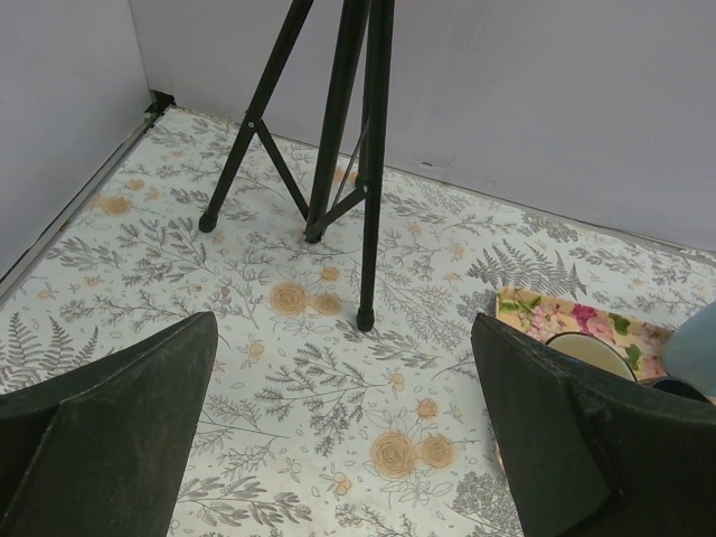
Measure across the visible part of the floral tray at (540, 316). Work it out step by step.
Physical span ≈ 19.3 cm
Edge pixels: (497, 304), (658, 355)
Span in the image = √((658 - 497)² + (355 - 304)²) = 169 px
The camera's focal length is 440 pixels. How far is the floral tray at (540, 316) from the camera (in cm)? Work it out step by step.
Depth = focal length × physical span / span in the image = 440 × 19.3 / 169 = 50.2 cm
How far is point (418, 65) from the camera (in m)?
0.518
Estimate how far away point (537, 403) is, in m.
0.100
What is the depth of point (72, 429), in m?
0.071
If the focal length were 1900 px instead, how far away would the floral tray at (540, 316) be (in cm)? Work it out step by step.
Depth = focal length × physical span / span in the image = 1900 × 19.3 / 169 = 217.0 cm
